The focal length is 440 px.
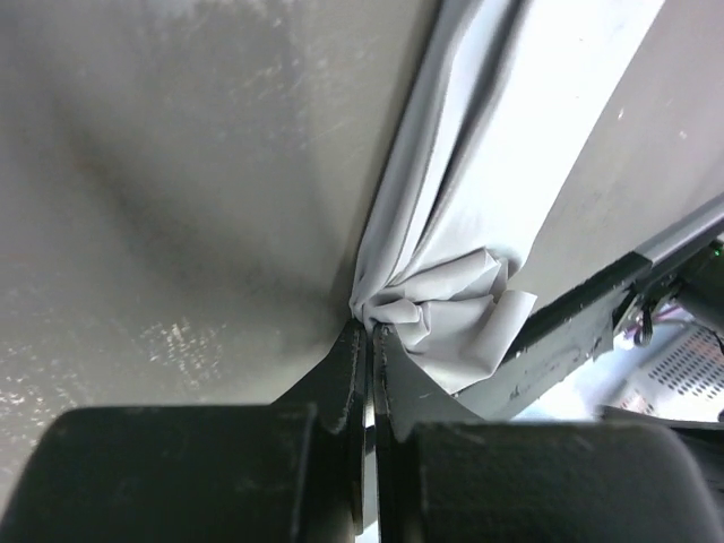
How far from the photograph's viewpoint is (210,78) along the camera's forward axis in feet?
0.248

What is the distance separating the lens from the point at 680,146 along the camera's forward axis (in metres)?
0.225

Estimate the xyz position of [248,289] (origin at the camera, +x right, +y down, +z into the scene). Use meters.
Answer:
(-0.030, 0.004, 0.112)

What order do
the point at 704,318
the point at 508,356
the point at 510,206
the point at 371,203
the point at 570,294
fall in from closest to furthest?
the point at 371,203 < the point at 510,206 < the point at 508,356 < the point at 570,294 < the point at 704,318

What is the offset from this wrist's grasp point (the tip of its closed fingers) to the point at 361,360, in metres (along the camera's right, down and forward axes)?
(-0.002, 0.002, -0.043)

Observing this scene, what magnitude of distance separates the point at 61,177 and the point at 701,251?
0.452 meters

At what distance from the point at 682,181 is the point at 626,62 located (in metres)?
0.155

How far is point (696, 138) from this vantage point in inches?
9.11

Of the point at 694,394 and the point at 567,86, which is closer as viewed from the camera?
the point at 567,86

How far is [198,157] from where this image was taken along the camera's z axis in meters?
0.083

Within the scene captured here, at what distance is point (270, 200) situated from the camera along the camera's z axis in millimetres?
99

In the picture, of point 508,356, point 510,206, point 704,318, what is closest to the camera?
point 510,206

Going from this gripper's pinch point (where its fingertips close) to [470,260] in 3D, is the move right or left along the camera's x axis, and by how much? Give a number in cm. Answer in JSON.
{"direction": "right", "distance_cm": 3.6}

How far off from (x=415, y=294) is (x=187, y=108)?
0.098m

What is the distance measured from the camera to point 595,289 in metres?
0.315

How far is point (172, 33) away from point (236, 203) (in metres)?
0.035

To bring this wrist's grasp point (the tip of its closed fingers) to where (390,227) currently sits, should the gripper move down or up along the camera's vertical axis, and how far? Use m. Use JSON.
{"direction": "up", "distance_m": 0.032}

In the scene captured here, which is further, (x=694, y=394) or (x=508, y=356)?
(x=694, y=394)

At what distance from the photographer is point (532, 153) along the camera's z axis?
14.4 centimetres

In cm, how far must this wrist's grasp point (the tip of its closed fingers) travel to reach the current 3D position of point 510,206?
6.7

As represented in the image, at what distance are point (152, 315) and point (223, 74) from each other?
0.056m

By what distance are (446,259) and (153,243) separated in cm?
9.7

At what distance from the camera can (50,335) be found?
3.48 inches

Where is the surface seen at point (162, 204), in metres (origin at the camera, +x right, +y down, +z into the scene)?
(-0.040, -0.013, 0.085)

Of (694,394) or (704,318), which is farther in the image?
(694,394)

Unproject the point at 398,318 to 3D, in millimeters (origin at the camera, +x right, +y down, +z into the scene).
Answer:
(10, 15, 147)

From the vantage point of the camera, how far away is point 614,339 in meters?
0.422
